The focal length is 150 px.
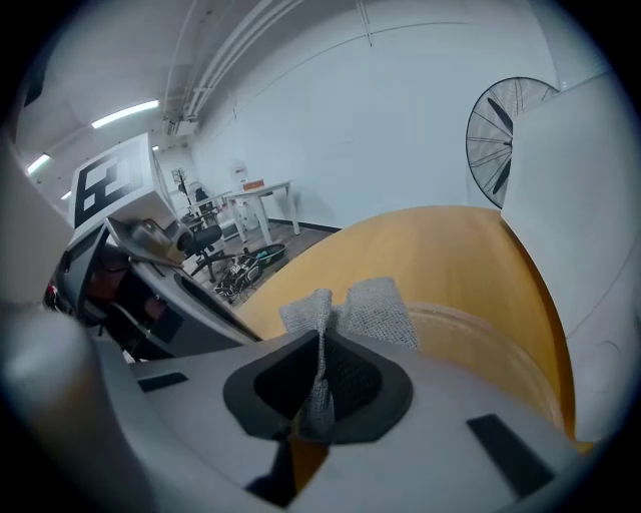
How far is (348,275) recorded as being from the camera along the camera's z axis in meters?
0.185

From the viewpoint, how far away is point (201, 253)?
1.462m

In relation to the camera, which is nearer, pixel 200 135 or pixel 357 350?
pixel 357 350

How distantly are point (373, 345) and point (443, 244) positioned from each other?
22.4 centimetres

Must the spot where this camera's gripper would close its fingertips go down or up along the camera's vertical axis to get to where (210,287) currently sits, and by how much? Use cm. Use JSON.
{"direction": "down", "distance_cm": 28.3}

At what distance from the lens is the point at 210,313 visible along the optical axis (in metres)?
0.083

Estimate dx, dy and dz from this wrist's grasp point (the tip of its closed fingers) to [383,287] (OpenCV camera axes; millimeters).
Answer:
(61, -26, 18)

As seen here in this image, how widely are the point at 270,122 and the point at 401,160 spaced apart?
5.917 ft

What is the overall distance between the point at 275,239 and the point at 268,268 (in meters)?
0.657

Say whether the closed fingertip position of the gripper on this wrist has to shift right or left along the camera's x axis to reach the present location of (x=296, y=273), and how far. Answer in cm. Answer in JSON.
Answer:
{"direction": "left", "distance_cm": 2.5}

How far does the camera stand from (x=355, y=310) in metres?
0.111

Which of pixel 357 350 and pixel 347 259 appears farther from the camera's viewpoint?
pixel 347 259

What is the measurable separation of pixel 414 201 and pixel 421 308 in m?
1.455

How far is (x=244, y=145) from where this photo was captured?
2.169 m

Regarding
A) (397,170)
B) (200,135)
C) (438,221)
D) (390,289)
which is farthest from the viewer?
(200,135)

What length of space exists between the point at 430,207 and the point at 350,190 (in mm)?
1353

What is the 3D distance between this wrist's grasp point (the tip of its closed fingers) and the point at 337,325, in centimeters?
2.0

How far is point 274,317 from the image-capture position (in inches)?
5.80

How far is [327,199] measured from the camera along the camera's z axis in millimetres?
1818

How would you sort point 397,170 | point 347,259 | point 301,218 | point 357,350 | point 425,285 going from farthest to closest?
point 301,218, point 397,170, point 347,259, point 425,285, point 357,350

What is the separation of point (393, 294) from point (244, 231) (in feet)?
9.688

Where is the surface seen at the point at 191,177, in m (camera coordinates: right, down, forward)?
(-4.774, -2.899, 4.270)

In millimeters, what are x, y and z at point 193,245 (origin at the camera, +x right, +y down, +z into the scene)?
(-1331, -103, 1326)

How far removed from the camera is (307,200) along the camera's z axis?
78.74 inches

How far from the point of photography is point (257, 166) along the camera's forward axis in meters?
2.246

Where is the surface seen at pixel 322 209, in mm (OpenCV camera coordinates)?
(21, -603, 1945)

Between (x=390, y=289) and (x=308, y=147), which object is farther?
(x=308, y=147)
